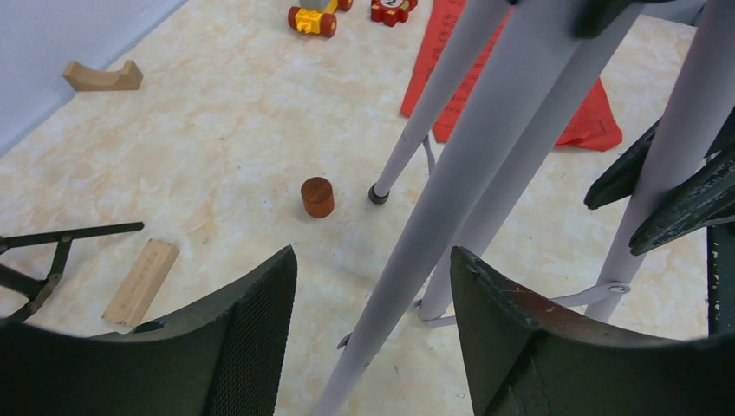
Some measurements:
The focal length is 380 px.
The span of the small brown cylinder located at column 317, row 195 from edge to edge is 27mm.
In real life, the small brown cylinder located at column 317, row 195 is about 38mm long.
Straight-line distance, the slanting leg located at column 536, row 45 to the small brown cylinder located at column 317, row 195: 272mm.
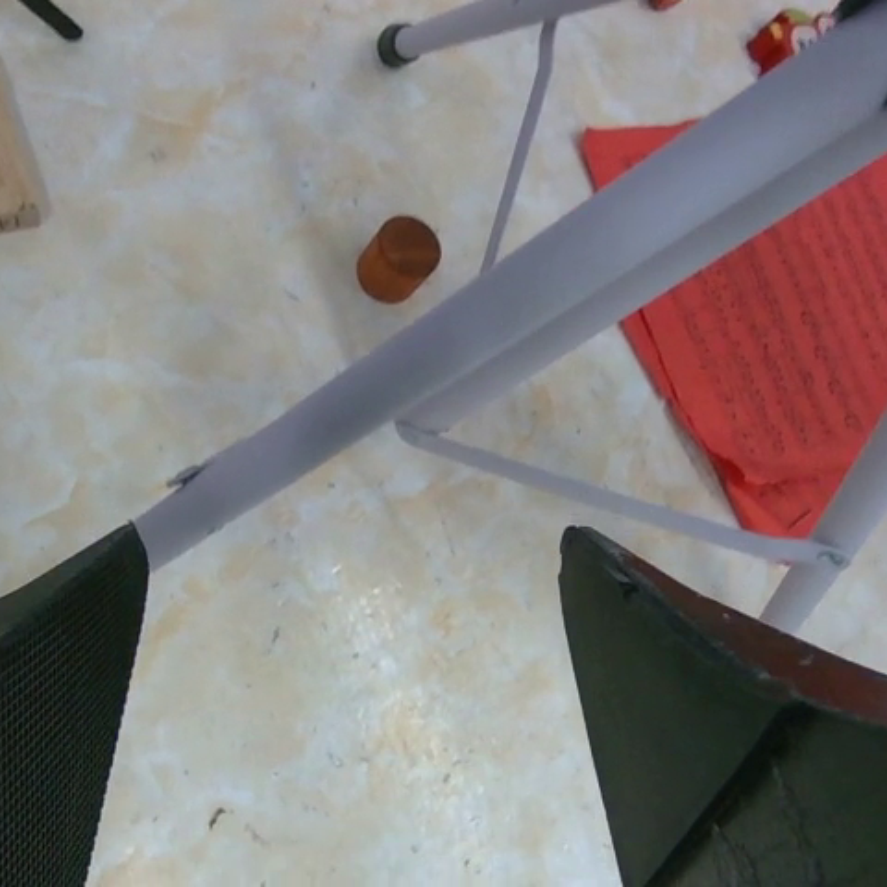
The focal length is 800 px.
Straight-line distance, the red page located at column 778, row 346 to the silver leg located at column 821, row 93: 368mm.
